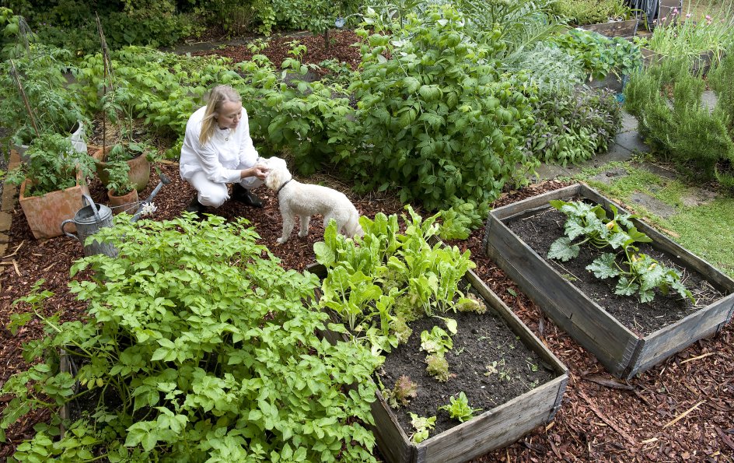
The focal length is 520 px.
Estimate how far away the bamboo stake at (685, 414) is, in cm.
341.4
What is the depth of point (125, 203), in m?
4.602
